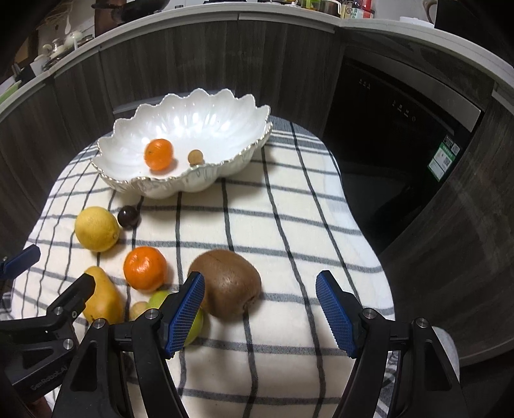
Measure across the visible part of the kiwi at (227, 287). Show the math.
Actual size ~ 6.0 cm
Opposite edges: (196, 257), (249, 308)
Size in pixels = sqrt((249 - 196)**2 + (308 - 257)**2) = 74 px
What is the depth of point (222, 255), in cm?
15.8
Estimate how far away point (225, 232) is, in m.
0.22
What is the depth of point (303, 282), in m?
0.19
